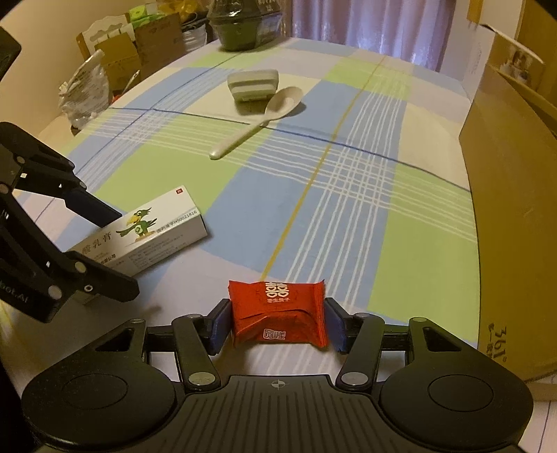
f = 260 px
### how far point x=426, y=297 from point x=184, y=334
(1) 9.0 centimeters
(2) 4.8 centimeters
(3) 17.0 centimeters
(3) 17.0 centimeters

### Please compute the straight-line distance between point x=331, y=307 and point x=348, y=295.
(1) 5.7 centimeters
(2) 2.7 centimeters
(1) 5.7 centimeters

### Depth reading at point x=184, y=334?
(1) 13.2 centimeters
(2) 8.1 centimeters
(2) 8.1 centimeters

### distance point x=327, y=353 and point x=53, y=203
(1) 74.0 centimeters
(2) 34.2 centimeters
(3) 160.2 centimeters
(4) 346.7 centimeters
(2) 34.2 centimeters

